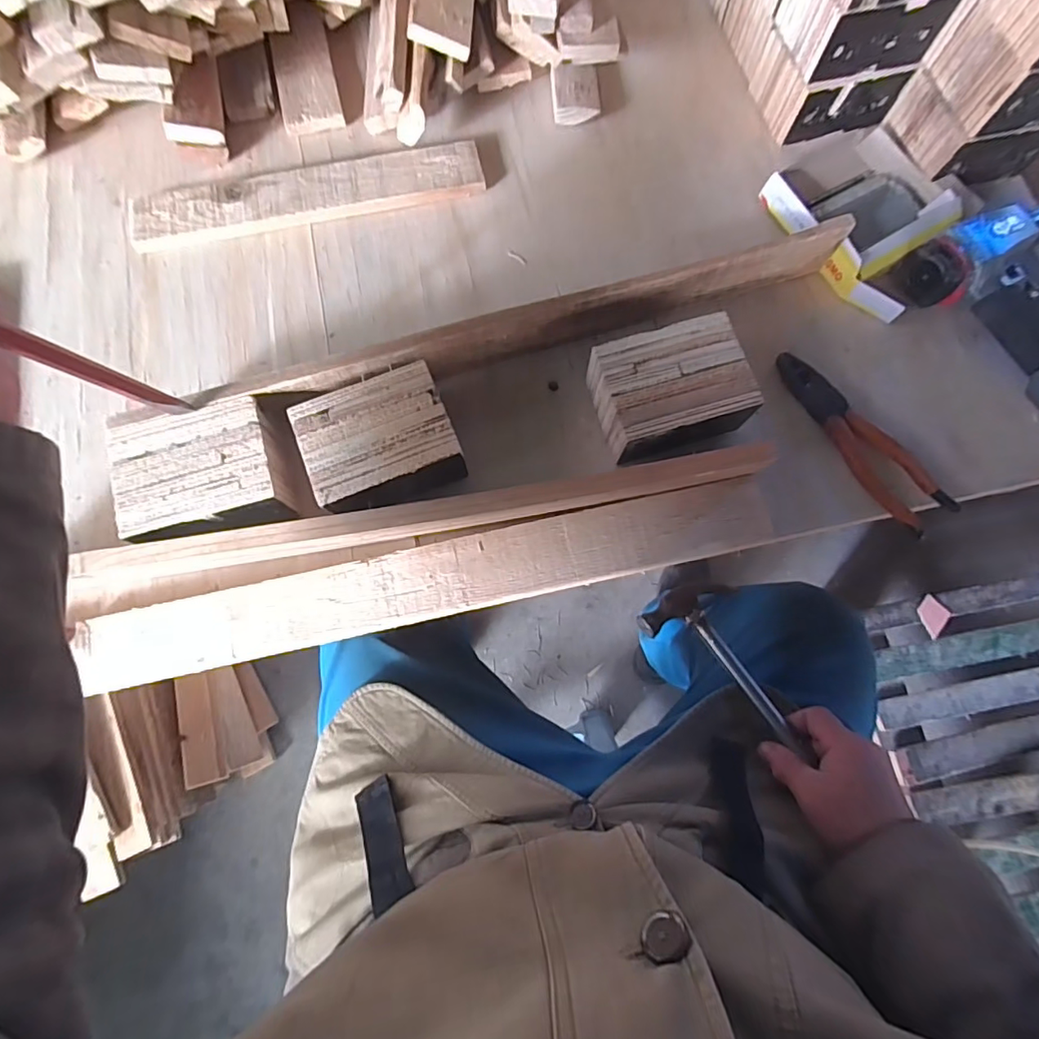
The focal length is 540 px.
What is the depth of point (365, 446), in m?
0.430
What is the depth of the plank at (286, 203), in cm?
56.0
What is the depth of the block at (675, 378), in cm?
47.4
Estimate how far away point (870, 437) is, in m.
0.483
